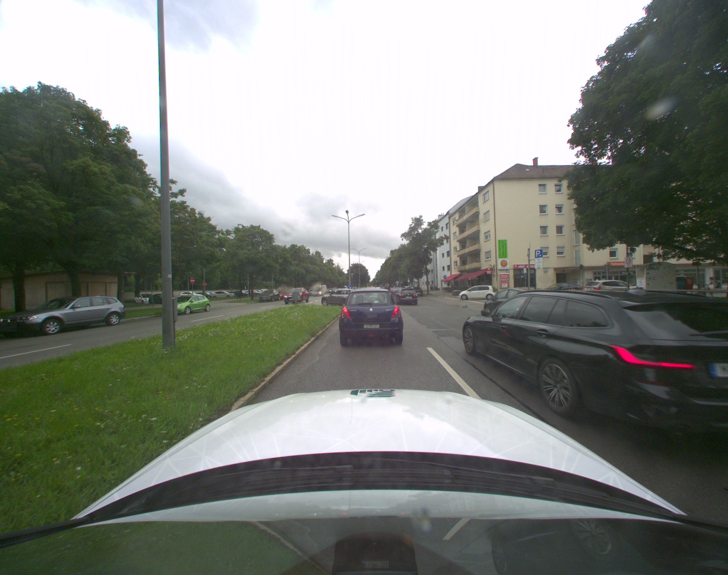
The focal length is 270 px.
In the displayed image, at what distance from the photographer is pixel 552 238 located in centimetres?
3526

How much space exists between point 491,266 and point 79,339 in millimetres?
38935

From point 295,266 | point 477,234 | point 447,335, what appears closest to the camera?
point 447,335

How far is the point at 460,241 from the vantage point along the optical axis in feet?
161

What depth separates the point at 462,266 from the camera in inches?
1851

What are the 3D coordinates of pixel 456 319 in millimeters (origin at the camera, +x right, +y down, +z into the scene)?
(3916, 1511, 12251)

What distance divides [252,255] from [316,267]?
28.5m

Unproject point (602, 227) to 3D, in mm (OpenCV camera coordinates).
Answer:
(12435, -3068, 14540)

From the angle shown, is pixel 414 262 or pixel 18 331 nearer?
pixel 18 331

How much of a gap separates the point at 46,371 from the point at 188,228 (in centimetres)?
2138

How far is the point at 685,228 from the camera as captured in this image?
61.7 feet

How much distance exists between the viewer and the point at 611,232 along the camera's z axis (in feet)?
53.1

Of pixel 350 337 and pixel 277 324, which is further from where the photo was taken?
pixel 277 324

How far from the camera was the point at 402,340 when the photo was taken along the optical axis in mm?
7017

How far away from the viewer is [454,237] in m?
52.8

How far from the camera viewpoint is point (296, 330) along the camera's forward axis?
25.3 feet

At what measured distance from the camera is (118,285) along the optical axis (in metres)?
27.1

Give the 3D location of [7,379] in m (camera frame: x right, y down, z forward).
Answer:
(-5.52, 1.41, 4.16)

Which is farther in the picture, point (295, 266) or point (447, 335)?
point (295, 266)

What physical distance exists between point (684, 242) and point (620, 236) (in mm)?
8805

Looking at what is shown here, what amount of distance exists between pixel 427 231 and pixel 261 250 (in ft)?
79.2

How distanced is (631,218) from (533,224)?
2204cm

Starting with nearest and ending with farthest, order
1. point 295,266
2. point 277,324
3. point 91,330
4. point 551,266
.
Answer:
point 277,324
point 91,330
point 551,266
point 295,266
